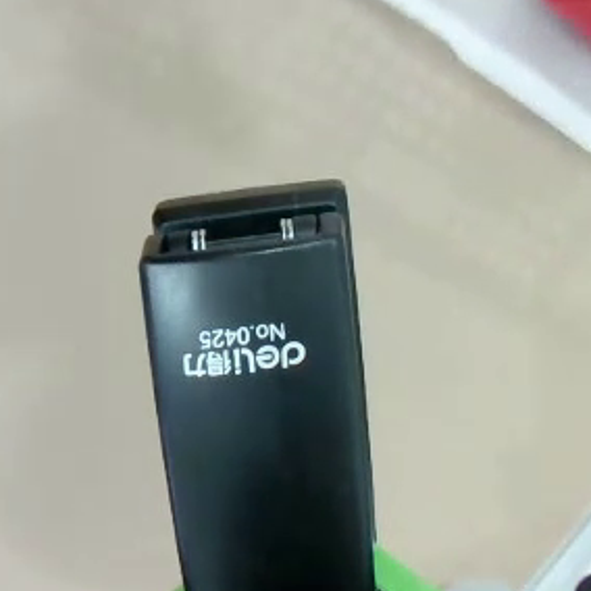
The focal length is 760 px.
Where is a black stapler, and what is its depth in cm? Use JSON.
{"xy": [259, 485], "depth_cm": 10.4}
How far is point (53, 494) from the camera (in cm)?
41.0
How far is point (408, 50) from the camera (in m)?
0.34
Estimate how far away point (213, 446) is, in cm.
10.3
